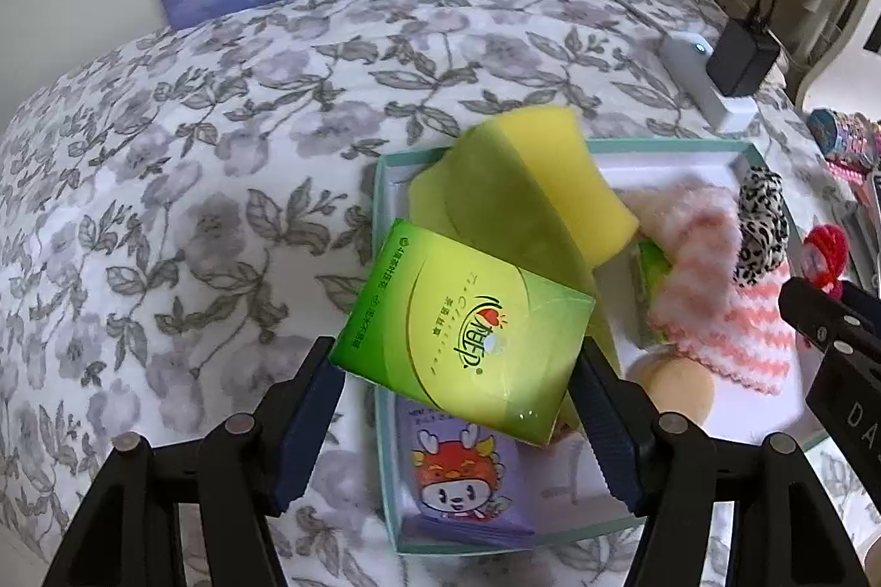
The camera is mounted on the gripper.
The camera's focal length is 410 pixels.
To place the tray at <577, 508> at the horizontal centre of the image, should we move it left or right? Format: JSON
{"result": "left"}
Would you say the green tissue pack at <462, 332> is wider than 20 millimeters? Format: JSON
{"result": true}
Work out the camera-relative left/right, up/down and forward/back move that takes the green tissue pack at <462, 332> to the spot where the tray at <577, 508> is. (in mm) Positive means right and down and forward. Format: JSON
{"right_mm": 65, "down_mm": 122, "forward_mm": 73}
